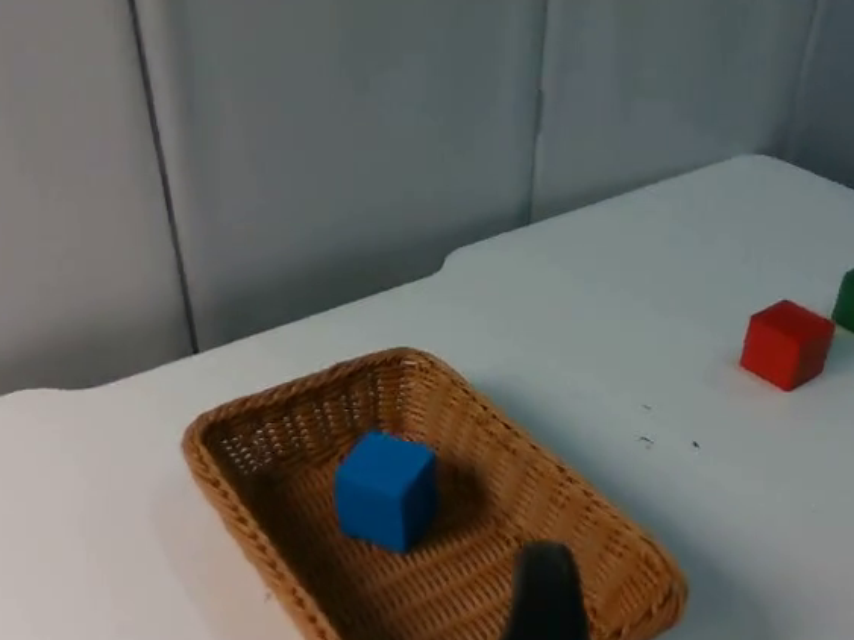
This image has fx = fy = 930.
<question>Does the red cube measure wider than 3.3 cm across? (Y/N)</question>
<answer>Y</answer>
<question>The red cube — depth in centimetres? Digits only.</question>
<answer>75.5</answer>
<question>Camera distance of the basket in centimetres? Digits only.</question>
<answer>66.5</answer>
